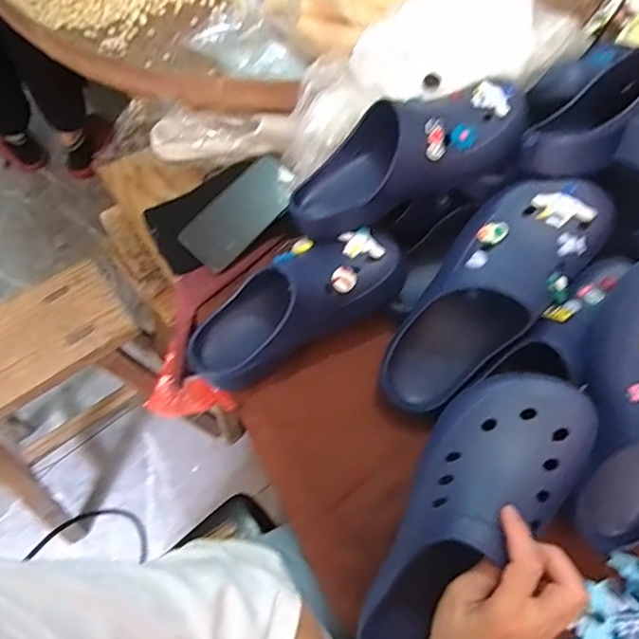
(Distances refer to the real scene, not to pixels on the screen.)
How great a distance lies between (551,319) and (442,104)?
28.4 centimetres

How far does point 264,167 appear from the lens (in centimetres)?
69.4

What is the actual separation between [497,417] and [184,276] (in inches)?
16.88

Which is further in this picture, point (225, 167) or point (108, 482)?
point (108, 482)

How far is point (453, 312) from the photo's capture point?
599 millimetres

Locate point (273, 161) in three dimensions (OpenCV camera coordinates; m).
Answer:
(-0.060, -0.206, 0.693)

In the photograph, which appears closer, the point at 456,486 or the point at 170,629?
the point at 170,629

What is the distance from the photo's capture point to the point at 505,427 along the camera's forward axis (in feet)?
1.47

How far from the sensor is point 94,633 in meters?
0.24

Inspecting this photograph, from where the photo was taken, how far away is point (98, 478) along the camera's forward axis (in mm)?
1259

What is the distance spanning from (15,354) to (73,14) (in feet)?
1.89

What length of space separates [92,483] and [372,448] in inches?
36.20

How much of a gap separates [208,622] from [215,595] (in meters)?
0.02

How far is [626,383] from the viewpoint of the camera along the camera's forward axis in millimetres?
458

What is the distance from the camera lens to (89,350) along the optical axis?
0.81 m

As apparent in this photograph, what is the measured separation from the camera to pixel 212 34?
87.9 centimetres

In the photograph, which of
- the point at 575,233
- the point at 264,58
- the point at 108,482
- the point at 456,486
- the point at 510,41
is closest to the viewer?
the point at 456,486

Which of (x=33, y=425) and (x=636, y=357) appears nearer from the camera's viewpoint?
(x=636, y=357)

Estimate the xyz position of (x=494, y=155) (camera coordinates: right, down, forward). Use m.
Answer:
(0.198, -0.186, 0.602)

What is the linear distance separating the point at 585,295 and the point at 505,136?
0.653 feet

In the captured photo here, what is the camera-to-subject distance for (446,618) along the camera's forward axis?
0.40 m

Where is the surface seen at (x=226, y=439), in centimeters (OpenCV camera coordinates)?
(-22.0, 28.2, 125.3)

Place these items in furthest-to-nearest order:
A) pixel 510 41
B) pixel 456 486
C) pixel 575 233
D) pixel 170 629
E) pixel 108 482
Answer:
1. pixel 108 482
2. pixel 510 41
3. pixel 575 233
4. pixel 456 486
5. pixel 170 629
